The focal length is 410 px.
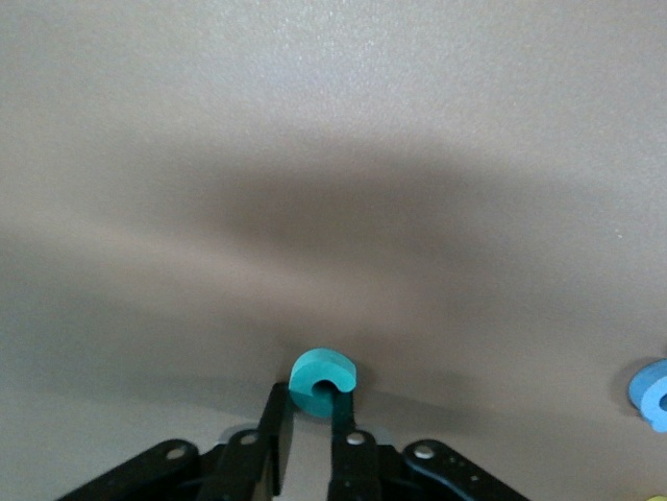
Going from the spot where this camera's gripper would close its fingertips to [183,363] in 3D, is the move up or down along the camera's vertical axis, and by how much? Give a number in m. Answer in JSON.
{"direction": "up", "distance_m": 0.021}

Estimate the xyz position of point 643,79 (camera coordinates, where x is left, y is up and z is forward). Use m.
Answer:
(-0.090, 0.051, 0.117)

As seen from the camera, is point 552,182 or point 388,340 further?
point 388,340

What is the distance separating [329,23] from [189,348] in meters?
0.120

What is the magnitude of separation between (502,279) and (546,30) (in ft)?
0.251

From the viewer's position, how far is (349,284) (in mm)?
141

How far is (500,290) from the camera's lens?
141 millimetres

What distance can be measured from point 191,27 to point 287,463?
0.156 metres

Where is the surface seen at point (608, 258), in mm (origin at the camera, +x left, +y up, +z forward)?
(-92, -1, 136)

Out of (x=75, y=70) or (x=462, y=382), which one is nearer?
(x=75, y=70)

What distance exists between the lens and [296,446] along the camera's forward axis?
16.6 cm

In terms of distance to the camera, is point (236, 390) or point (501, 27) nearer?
point (501, 27)

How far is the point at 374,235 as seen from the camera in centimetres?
13.5

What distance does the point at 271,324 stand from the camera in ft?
0.484

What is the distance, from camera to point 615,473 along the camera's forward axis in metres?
0.166

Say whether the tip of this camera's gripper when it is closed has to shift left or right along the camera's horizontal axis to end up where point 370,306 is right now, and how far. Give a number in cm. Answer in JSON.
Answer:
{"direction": "right", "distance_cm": 2.2}

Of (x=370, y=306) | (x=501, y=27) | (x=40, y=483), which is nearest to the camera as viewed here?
(x=501, y=27)

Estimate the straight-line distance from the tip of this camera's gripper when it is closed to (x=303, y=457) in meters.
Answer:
0.023

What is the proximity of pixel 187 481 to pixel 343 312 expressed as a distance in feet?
0.228

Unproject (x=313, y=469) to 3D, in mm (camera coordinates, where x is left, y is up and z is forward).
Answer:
(10, -90, 170)

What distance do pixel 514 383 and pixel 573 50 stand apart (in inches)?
4.49

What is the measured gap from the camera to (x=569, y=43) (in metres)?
0.115

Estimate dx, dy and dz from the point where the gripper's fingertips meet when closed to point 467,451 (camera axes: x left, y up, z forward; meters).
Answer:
(-0.064, -0.018, 0.000)

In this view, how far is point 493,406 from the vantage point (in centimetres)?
15.7

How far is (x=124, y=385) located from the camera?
0.159 meters

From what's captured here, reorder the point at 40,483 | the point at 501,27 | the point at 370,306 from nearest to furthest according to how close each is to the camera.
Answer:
the point at 501,27 < the point at 370,306 < the point at 40,483

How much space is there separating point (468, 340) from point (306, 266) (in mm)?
65
